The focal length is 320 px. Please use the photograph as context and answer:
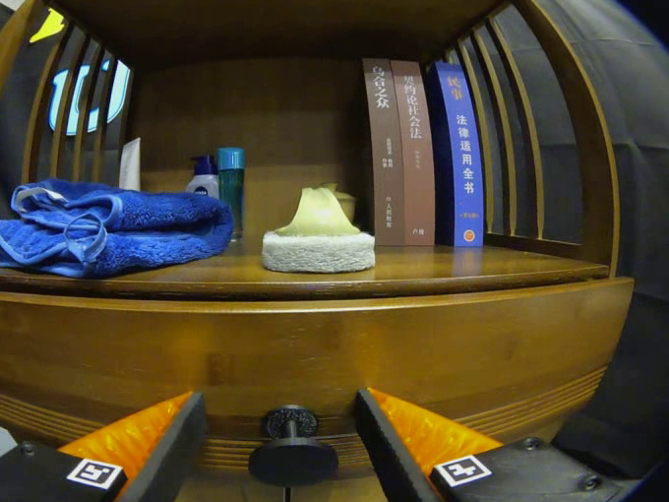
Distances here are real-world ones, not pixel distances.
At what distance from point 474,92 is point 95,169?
1.795ft

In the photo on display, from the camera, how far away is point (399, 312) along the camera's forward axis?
0.139 meters

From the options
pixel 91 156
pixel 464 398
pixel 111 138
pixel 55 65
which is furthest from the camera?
pixel 111 138

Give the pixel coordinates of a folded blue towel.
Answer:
(104, 227)

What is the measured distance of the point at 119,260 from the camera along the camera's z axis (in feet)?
0.511

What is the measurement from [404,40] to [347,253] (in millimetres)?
466

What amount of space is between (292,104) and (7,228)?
1.501 feet

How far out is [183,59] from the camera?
0.420 meters

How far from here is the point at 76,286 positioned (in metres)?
0.138

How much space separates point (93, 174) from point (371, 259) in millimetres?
395

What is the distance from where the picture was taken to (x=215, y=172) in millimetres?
426

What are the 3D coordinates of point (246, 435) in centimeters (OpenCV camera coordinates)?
(-3.9, 10.4, 12.9)

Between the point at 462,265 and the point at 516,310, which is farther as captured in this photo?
the point at 462,265

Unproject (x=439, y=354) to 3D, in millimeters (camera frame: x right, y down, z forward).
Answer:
(53, 57, 145)

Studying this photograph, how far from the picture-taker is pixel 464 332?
5.76 inches

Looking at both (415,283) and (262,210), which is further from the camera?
(262,210)

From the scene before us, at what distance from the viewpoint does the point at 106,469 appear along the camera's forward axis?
0.051 meters

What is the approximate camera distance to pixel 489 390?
0.498 feet
